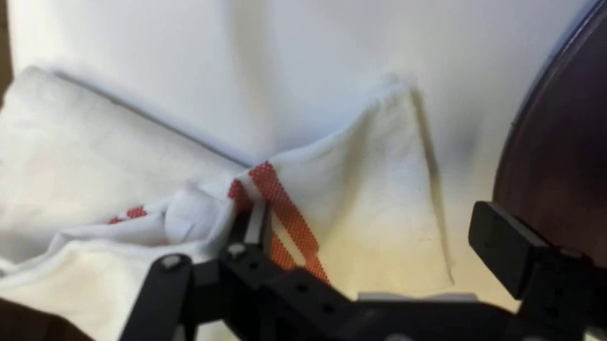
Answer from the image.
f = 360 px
**Identify whichever of the point at (353, 115) and the point at (528, 314) lies farther from the camera.**
The point at (353, 115).

**Please tell me whether the point at (340, 321) or the point at (413, 230) is farther from the camera.**
The point at (413, 230).

**Which sits closer to the camera, the point at (499, 188) or the point at (536, 97), in this frame?**
The point at (536, 97).

